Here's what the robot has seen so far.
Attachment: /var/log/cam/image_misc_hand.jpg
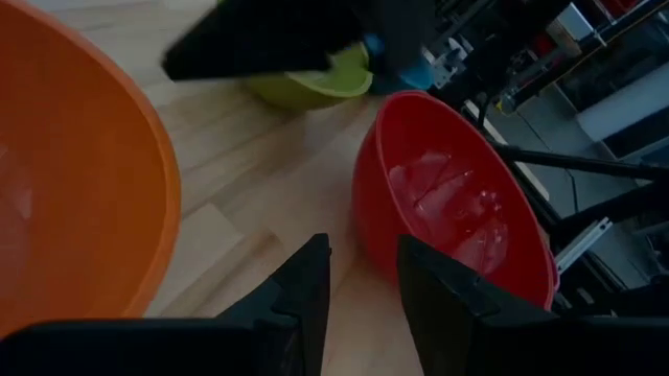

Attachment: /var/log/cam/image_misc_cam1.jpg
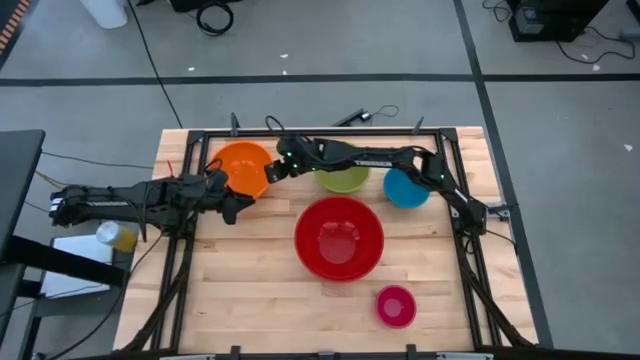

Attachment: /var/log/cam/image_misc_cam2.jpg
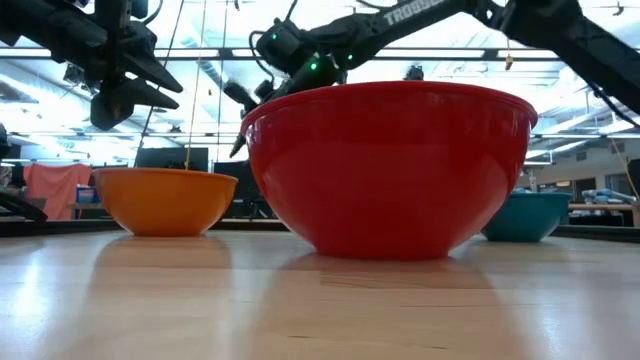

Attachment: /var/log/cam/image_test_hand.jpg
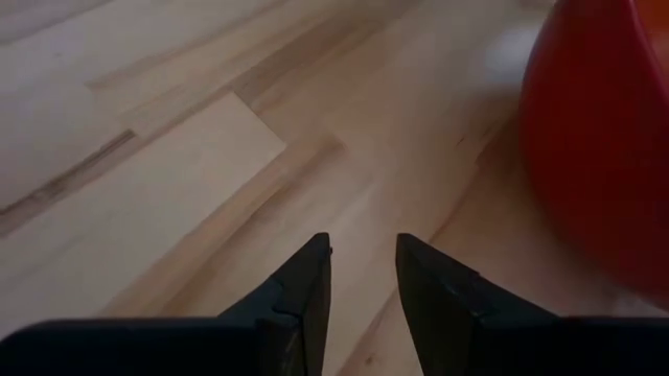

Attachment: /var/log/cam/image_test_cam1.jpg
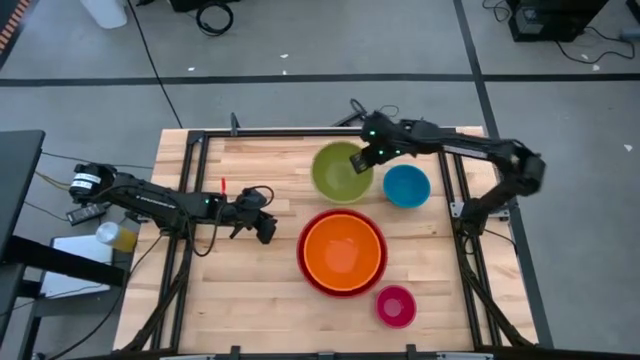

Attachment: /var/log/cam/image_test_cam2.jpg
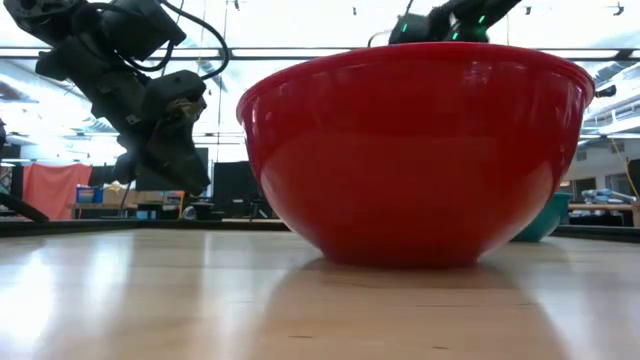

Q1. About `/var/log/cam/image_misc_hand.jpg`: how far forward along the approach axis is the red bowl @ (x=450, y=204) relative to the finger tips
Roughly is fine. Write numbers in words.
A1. Two hundred eighty-five millimetres.

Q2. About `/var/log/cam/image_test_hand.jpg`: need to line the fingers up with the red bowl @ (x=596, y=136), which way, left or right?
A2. Right.

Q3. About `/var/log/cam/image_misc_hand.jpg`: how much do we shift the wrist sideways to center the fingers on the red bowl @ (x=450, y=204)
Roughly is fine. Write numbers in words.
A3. One hundred twenty-six millimetres right.

